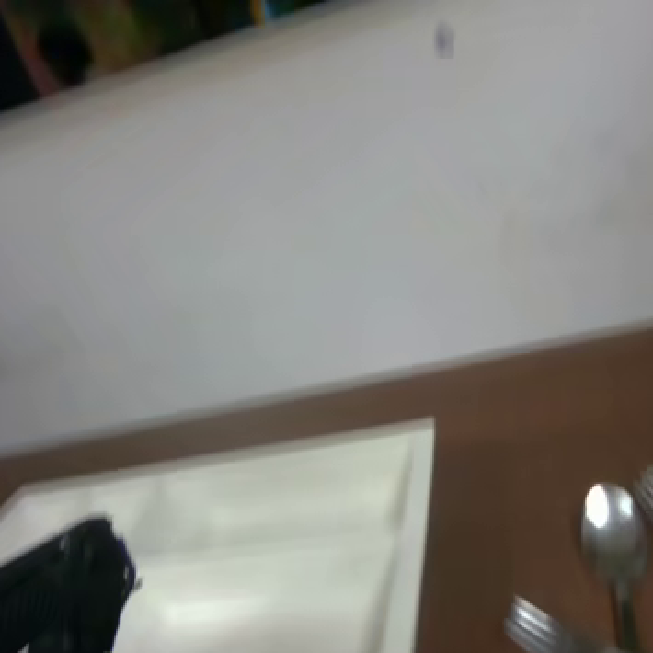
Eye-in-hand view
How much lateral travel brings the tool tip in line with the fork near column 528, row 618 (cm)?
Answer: right 7.9
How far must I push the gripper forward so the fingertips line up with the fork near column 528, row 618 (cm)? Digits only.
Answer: 20.4
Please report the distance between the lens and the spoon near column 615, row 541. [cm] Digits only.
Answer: 41.8
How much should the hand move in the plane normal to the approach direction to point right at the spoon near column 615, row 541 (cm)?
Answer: right 14.5; down 23.9
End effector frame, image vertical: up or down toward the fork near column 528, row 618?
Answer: down
